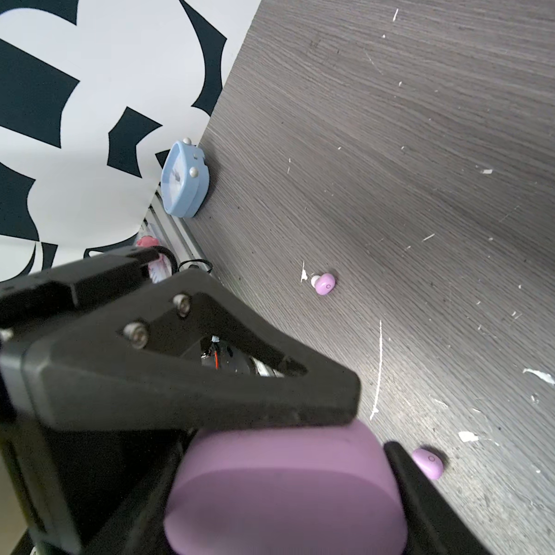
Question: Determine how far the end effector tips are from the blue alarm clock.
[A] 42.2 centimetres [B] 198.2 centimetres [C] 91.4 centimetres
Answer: [A]

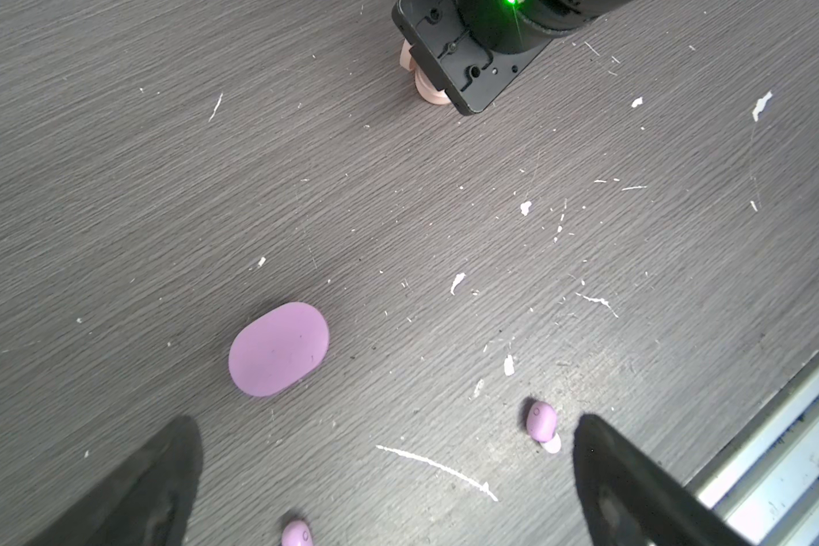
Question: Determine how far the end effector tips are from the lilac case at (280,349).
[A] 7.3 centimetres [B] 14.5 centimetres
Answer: [B]

